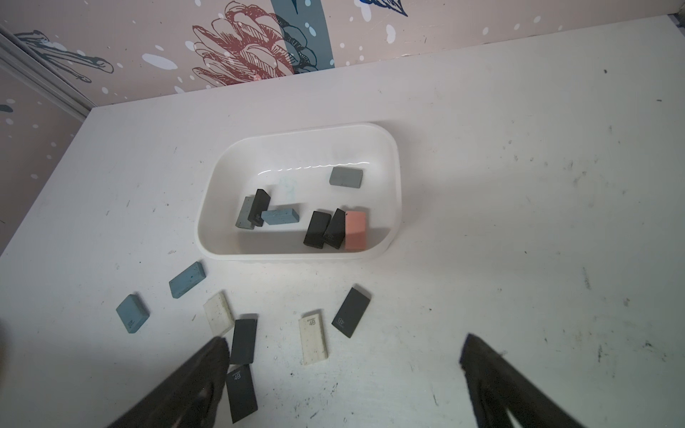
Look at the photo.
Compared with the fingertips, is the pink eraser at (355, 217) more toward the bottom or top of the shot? top
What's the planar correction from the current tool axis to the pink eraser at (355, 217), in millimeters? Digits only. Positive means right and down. [13, 55]
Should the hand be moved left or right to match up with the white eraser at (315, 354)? left
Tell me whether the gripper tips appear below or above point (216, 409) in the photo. above
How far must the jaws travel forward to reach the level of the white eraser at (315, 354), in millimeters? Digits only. 106
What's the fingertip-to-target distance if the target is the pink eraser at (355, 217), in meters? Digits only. 0.216
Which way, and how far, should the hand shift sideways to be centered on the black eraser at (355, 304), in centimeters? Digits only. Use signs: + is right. 1.2
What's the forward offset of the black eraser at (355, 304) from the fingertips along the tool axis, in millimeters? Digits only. 139
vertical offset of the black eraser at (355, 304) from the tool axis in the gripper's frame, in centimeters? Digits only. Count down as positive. 12.2
